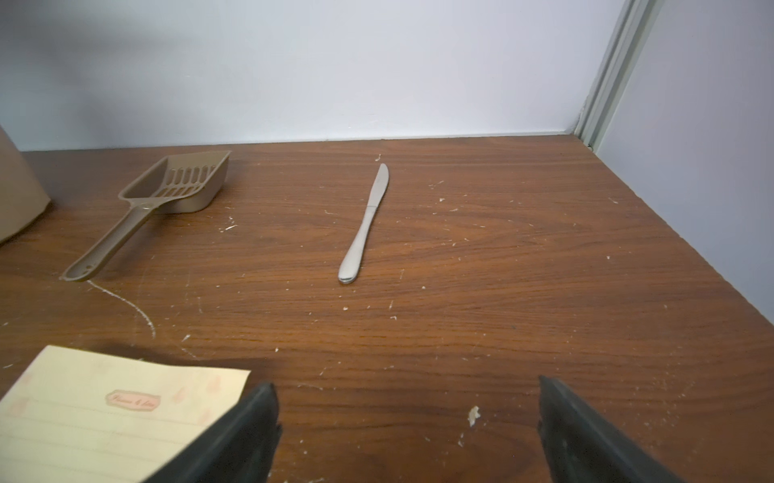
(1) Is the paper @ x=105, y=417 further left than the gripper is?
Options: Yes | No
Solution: Yes
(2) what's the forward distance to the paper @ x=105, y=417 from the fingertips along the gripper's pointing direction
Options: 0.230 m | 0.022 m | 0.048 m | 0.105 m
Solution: 0.048 m
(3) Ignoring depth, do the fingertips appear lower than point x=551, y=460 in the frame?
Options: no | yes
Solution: no
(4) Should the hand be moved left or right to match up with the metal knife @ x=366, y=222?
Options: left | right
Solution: left
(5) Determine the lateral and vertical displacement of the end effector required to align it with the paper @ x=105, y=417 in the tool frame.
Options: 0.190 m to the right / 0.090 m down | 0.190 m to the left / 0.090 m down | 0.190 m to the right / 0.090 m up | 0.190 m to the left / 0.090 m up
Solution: 0.190 m to the left / 0.090 m down
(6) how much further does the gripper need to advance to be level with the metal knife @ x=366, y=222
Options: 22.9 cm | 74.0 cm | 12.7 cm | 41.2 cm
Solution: 22.9 cm
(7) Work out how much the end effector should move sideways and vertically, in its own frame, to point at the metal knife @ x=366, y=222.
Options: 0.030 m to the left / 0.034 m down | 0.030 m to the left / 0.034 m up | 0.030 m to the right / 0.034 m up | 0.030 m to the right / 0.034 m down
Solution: 0.030 m to the left / 0.034 m down
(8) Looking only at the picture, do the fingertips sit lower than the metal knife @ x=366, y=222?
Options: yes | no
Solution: yes
